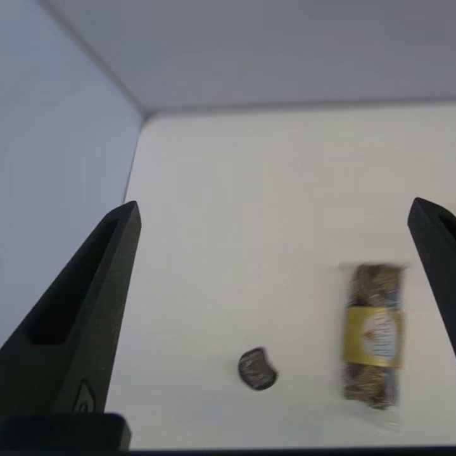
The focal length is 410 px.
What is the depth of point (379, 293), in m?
0.320
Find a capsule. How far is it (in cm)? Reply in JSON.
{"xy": [257, 367], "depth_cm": 35.6}
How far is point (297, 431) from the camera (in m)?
0.333
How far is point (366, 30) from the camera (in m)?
0.312
